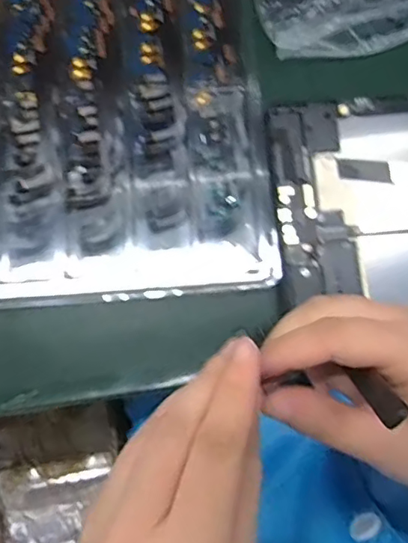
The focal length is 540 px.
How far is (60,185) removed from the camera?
33.8cm

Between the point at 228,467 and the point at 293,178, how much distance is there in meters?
0.19

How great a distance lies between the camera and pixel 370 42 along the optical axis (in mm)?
361

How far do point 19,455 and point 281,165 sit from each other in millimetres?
709

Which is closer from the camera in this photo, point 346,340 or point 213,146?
point 346,340

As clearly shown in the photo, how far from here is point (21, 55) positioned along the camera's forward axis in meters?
0.35

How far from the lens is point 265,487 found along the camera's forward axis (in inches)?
15.10

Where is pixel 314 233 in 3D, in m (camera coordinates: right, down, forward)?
(0.068, -0.025, 0.327)

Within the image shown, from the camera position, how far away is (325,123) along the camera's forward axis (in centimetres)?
33.4

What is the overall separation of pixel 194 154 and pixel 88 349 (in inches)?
5.57

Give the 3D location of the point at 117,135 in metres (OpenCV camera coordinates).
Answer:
(-0.057, -0.091, 0.341)

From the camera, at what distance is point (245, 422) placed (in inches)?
7.81

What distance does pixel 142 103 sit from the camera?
34.4cm

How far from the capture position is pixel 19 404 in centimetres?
34.8

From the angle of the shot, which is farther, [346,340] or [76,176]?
[76,176]

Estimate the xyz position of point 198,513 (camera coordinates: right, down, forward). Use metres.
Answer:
(-0.001, 0.076, 0.189)

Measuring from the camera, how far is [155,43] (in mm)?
357

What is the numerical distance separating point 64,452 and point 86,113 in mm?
659

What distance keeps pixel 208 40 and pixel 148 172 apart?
10.8cm

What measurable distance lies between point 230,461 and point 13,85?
279 millimetres
